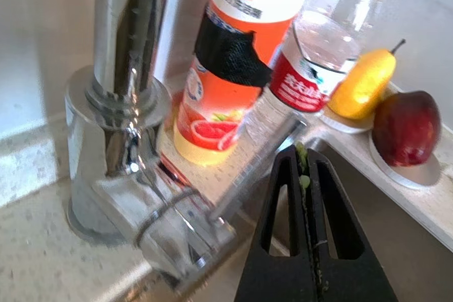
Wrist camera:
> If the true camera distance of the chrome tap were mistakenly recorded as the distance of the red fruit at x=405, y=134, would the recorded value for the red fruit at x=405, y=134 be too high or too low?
too low
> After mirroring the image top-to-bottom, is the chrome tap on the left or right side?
left
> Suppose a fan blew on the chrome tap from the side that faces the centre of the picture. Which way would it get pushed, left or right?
left
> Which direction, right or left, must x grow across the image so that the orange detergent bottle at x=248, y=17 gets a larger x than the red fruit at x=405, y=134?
left
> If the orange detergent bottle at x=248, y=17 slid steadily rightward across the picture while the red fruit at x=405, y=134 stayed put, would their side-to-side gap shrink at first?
yes
